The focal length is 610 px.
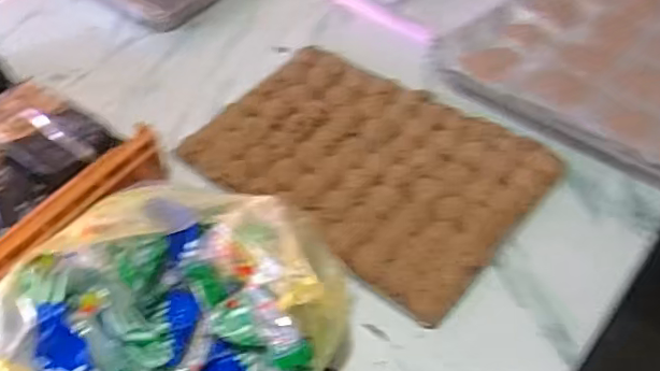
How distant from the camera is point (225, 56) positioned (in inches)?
41.60

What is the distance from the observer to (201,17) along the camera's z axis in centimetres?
116.7

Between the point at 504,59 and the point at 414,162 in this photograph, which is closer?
the point at 414,162

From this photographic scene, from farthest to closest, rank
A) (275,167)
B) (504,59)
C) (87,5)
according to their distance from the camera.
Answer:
(87,5) → (504,59) → (275,167)

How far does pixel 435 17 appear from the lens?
3.557 feet

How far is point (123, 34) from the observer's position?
1133 mm

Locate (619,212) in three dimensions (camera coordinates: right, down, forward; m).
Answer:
(0.345, 0.033, 0.793)

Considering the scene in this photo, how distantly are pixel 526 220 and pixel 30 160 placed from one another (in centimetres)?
62.8

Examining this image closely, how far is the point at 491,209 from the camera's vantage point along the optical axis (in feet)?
2.593

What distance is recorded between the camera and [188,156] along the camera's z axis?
861 mm

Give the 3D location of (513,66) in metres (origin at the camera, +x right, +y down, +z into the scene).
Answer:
(0.263, -0.174, 0.941)

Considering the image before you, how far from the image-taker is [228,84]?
988 millimetres

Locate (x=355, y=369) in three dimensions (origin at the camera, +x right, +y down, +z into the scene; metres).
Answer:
(0.025, 0.200, 0.671)

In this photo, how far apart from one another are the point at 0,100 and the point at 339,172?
484 millimetres

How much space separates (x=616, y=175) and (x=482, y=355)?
305mm

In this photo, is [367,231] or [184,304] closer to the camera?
[184,304]

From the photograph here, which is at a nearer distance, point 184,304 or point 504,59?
point 184,304

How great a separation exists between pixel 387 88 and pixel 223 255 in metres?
0.461

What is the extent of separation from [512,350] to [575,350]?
6.2 cm

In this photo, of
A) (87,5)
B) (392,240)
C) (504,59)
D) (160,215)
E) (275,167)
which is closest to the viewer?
(160,215)

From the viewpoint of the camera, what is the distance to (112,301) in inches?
23.99

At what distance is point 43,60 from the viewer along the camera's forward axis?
105.6 cm

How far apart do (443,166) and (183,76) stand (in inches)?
18.03
